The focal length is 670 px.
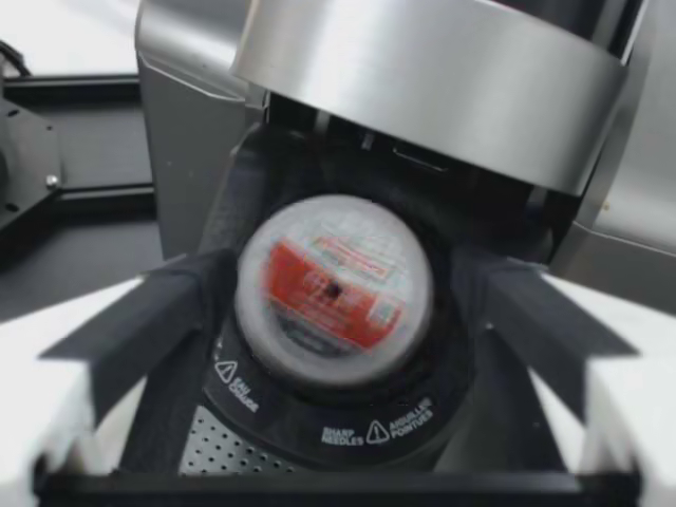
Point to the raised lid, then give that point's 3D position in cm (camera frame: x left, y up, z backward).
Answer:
[433, 64], at (-2.1, 4.2, -14.1)

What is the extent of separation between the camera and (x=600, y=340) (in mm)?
74

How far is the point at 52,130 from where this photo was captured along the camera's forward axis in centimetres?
59.6

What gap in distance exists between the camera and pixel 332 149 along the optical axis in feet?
0.642

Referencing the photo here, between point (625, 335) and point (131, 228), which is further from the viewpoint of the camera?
point (131, 228)

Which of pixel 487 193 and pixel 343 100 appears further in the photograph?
pixel 487 193

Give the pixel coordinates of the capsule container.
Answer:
[334, 290]

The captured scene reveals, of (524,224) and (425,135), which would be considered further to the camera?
(524,224)

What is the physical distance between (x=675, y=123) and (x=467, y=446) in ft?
0.623

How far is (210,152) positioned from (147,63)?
40mm

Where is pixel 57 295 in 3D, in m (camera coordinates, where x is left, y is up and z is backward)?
(0.210, -0.024, -0.510)

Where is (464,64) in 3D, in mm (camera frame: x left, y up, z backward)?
(-27, 42, -141)

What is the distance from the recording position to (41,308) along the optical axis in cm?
49.9

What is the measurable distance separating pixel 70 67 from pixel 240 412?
628mm

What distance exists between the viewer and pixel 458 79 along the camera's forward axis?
5.57 inches

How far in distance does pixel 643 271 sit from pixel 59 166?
48.5 centimetres

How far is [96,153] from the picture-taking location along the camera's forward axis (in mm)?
621

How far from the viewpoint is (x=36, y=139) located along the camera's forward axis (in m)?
0.581

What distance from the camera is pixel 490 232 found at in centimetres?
18.6
